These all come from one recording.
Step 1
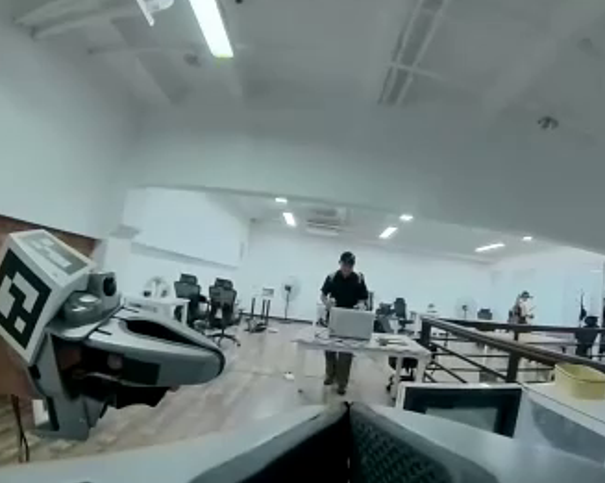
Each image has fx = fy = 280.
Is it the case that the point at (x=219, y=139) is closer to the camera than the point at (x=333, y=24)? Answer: No.
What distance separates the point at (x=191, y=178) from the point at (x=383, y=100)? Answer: 235 cm.
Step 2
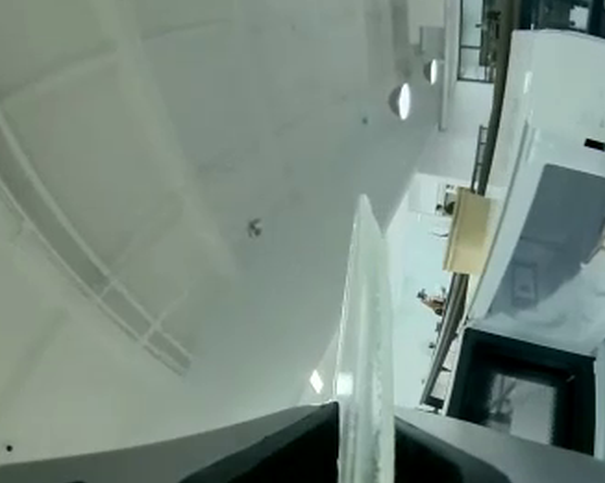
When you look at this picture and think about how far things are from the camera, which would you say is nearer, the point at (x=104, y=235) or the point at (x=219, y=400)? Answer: The point at (x=104, y=235).
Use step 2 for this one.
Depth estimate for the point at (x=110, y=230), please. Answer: 206 cm.
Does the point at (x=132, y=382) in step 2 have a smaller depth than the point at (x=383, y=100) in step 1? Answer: Yes.
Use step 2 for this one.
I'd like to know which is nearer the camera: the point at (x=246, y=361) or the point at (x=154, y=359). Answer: The point at (x=154, y=359).
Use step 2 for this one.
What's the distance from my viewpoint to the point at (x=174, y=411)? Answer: 263 cm.
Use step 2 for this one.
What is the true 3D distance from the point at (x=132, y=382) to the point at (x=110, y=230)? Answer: 140 cm.
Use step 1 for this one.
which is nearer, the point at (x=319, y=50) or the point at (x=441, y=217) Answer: The point at (x=319, y=50).
